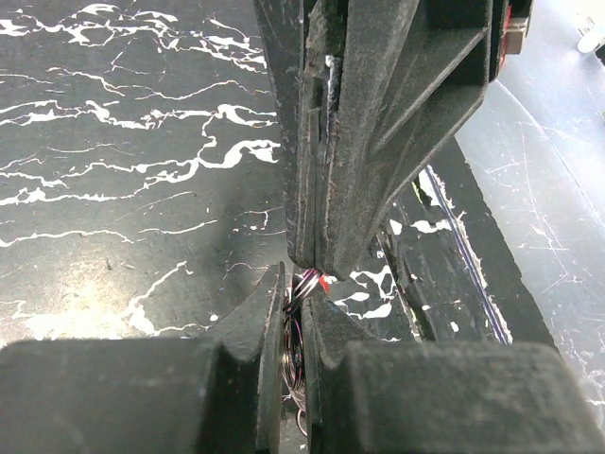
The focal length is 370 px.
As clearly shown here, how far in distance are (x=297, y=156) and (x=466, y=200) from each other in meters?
0.309

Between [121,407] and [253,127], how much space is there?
308 millimetres

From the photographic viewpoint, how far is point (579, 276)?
14.53 inches

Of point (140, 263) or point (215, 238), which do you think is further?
point (215, 238)

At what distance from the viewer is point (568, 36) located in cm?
59.5

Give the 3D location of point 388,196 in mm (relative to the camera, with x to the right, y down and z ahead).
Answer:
(28, -10, 114)

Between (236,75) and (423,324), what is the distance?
271mm

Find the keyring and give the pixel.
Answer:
(304, 281)

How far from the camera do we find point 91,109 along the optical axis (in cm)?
28.0

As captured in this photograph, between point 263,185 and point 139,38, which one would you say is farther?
point 139,38

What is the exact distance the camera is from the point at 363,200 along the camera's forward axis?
10.2 cm

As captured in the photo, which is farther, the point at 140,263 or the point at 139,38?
the point at 139,38

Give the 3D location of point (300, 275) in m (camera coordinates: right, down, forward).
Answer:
(0.002, 0.016, 0.129)

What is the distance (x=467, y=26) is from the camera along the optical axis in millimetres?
102

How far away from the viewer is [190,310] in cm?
24.1

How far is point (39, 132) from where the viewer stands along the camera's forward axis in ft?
0.853

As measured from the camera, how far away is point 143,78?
1.005ft

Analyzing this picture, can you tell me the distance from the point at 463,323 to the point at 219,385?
0.311m
